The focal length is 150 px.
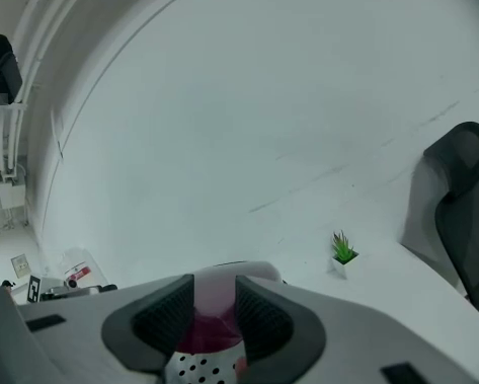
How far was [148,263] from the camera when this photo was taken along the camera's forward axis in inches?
25.92

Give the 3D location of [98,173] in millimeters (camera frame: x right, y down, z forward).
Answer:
(-824, -119, 670)

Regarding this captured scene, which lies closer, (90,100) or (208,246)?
(208,246)

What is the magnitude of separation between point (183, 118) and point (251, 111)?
0.253m

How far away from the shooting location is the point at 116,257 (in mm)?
727

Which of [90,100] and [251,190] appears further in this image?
[90,100]

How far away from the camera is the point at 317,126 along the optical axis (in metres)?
0.433

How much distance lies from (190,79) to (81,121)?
0.923 meters

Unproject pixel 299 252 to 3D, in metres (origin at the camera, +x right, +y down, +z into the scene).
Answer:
(0.205, 0.197, 0.488)

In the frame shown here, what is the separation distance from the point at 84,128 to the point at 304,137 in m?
1.270

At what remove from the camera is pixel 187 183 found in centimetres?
54.9

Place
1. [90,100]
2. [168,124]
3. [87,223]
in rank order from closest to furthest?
[168,124], [90,100], [87,223]

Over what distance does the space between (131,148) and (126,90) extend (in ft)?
1.052

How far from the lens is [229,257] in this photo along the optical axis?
54.8cm

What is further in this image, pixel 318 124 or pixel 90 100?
pixel 90 100

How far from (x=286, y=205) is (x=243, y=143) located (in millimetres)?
239

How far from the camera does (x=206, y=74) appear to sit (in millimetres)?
479

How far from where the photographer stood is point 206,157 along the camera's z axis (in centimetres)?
52.1

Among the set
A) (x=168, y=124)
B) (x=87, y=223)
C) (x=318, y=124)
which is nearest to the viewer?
(x=318, y=124)

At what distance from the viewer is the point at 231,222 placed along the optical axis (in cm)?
53.0

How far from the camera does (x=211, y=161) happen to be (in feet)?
1.701

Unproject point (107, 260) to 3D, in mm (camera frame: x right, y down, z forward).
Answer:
(-907, 489, 765)

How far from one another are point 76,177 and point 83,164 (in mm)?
181
